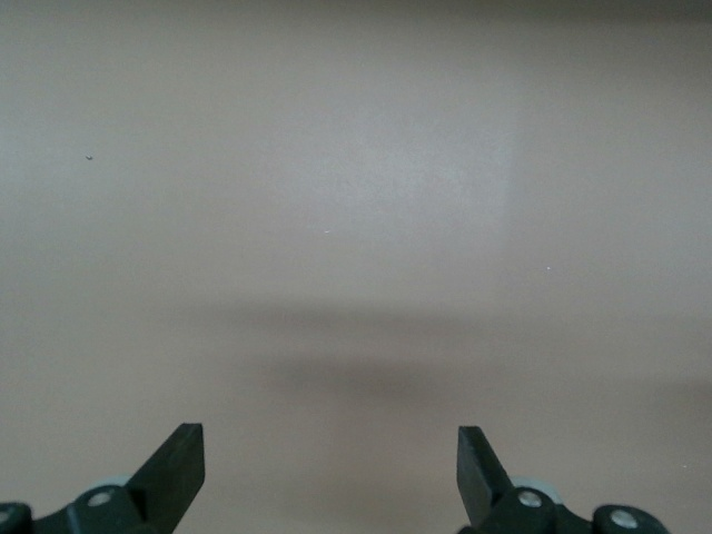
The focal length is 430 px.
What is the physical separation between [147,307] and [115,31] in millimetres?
340

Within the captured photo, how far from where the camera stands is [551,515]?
0.323ft

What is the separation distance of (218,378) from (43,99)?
410mm

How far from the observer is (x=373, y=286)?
1.767ft

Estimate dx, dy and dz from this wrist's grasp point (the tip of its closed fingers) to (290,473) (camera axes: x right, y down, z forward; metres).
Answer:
(-0.081, 0.205, 0.405)

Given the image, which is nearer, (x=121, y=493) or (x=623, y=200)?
(x=121, y=493)

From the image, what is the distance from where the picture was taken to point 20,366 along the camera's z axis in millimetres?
568

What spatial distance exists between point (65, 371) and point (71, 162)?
0.891 ft

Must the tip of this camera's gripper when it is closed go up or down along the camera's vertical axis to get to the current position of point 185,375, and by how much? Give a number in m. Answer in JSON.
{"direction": "down", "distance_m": 0.073}

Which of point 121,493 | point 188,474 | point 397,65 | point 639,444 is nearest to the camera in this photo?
point 121,493

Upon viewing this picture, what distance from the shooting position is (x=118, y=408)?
56.9 cm

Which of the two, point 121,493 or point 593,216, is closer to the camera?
point 121,493

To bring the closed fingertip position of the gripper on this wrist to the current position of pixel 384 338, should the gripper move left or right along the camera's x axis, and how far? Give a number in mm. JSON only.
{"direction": "right", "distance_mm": 42}

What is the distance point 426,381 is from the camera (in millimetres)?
549

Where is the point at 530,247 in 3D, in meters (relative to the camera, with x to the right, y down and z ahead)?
(0.209, -0.030, 0.526)

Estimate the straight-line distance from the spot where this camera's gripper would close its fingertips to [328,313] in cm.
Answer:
38.1

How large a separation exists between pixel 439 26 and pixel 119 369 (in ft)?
1.932

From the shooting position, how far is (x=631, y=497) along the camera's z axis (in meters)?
0.554

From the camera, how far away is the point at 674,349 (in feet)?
1.746

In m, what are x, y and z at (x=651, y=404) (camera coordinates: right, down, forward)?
(0.369, 0.168, 0.541)

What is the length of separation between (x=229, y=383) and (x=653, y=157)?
0.593 metres

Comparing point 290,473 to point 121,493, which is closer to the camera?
point 121,493

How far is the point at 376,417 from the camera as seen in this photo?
556 mm

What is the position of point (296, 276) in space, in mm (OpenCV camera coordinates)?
(-79, 6, 541)

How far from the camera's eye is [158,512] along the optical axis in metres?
0.119

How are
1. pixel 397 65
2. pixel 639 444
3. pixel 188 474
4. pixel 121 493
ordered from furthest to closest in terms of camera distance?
pixel 639 444 → pixel 397 65 → pixel 188 474 → pixel 121 493

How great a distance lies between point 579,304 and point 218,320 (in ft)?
1.487
